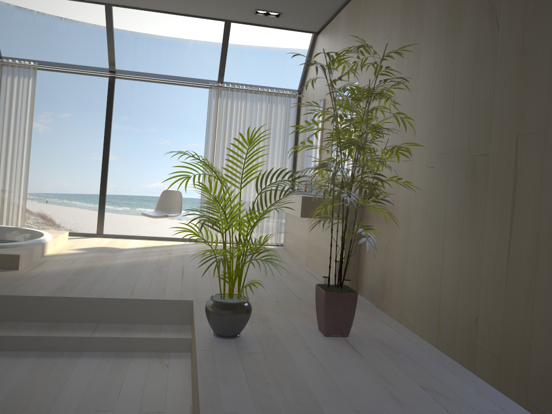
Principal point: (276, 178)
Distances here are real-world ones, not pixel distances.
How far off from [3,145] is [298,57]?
39.6 ft

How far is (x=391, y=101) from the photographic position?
9.58ft

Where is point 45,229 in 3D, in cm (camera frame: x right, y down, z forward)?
(-723, 160, 1494)

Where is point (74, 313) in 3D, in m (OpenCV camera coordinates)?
(-1.35, 0.90, 3.19)

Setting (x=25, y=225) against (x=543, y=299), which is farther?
(x=25, y=225)

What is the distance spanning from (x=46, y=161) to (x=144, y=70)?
4.30m

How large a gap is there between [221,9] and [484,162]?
3848mm

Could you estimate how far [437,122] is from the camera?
2.89m

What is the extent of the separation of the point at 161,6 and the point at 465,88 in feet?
12.8

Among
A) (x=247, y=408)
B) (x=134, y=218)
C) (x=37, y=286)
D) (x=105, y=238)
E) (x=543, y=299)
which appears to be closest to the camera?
(x=247, y=408)

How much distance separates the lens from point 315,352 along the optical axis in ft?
8.15

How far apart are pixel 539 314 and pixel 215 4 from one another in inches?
174

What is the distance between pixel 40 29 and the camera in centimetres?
1466

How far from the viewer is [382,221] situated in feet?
11.7

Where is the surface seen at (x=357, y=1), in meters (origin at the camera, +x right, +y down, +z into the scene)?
(0.77, -1.67, 4.52)

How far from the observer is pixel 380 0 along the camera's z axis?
395 centimetres

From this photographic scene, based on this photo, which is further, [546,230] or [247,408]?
[546,230]

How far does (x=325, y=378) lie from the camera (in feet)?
7.09

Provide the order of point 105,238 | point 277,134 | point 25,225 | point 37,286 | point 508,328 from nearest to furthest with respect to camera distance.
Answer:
point 508,328 → point 37,286 → point 105,238 → point 277,134 → point 25,225

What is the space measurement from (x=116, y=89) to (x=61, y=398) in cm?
1465

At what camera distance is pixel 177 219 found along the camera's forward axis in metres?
16.3

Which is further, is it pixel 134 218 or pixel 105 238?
pixel 134 218

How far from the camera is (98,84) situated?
15.6 metres
